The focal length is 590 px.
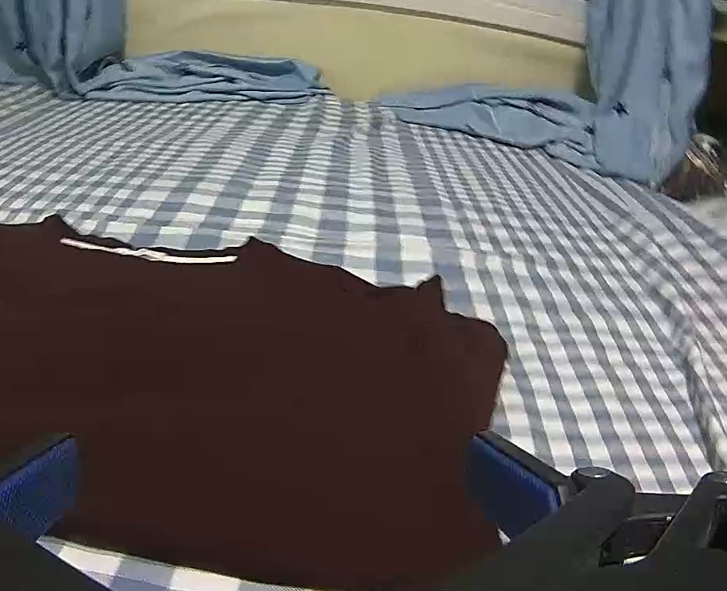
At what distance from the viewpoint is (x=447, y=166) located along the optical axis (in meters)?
0.948

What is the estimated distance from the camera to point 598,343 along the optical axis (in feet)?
1.689

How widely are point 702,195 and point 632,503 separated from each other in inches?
46.59

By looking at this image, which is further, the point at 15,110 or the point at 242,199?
the point at 15,110

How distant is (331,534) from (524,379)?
22.4 cm

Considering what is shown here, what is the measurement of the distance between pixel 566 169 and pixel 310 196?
549 millimetres

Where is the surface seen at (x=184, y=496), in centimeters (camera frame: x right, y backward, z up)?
(-9.3, -29.7, -10.8)

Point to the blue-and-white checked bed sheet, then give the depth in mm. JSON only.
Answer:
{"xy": [586, 287], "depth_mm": 621}

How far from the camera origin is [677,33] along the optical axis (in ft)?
3.375

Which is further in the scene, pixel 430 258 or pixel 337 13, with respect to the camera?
pixel 337 13

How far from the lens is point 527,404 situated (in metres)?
0.426

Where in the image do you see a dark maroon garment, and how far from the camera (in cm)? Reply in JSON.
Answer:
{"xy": [139, 381], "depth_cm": 37.4}

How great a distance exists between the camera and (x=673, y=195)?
42.76 inches

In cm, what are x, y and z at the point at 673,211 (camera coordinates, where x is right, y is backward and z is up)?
(53.7, -91.9, 14.0)

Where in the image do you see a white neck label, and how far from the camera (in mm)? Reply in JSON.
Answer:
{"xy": [149, 253], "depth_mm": 541}

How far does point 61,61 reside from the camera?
1.119m

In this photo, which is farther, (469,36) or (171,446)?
(469,36)

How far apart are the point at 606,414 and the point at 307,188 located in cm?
49.0

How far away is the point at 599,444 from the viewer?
1.290ft

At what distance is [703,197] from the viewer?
1.000 meters
